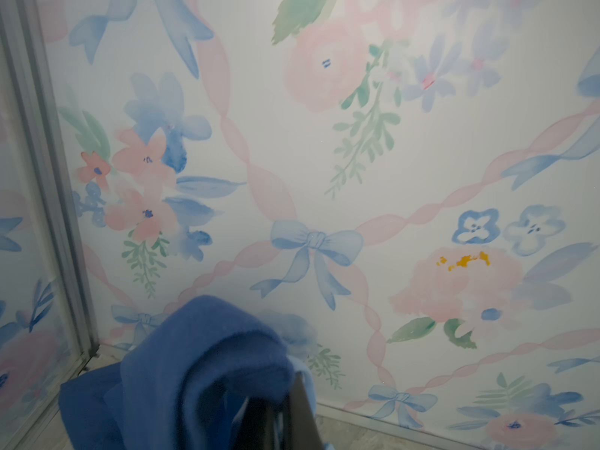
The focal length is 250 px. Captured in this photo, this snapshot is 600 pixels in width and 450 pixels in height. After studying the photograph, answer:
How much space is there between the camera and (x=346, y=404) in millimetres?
584

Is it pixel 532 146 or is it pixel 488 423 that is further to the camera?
pixel 488 423

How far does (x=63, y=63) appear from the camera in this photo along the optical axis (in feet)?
0.971

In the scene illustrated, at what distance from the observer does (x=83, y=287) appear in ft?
1.443

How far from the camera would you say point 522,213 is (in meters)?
0.375

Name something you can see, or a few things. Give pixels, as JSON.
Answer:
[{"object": "dark blue garment", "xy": [195, 362]}]

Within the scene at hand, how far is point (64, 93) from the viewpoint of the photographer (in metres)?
0.310

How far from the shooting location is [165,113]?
0.321 meters

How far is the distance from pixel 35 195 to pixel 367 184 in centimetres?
47.7

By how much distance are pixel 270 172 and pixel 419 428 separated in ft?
2.143

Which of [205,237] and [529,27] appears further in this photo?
[205,237]

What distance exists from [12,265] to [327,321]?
50.3cm

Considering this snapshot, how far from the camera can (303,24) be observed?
283 mm

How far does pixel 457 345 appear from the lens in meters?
0.491

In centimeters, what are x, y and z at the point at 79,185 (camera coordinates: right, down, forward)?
(-34.6, -5.8, 36.5)

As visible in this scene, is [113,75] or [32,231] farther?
[32,231]

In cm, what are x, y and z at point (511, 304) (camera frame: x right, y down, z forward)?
(34.1, 12.2, 44.4)

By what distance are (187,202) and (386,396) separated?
559 millimetres
